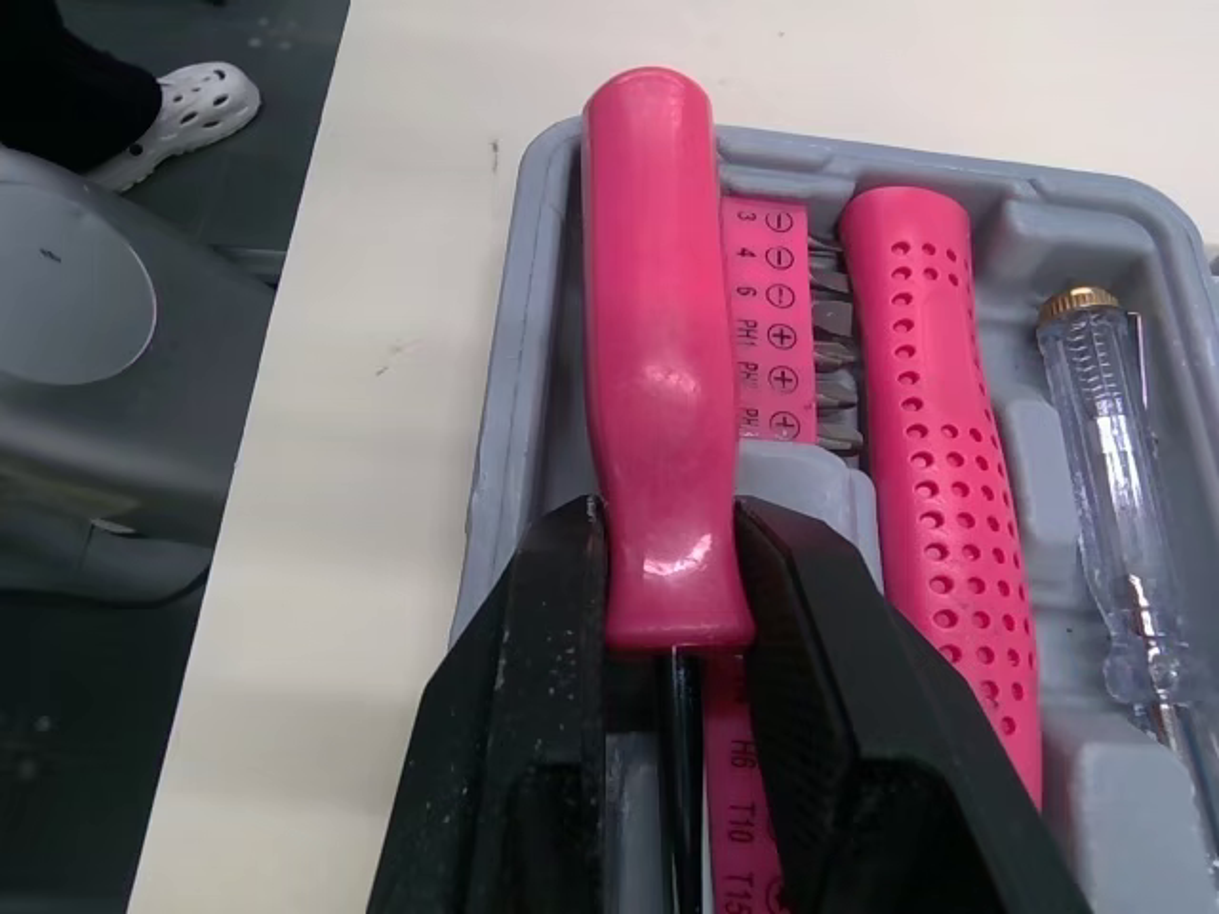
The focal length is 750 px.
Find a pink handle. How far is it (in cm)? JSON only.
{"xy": [949, 543], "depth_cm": 10.7}
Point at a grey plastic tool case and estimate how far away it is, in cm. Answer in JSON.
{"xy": [1056, 229], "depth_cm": 12.9}
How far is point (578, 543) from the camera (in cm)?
8.3
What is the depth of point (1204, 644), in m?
0.110
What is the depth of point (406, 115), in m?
0.160
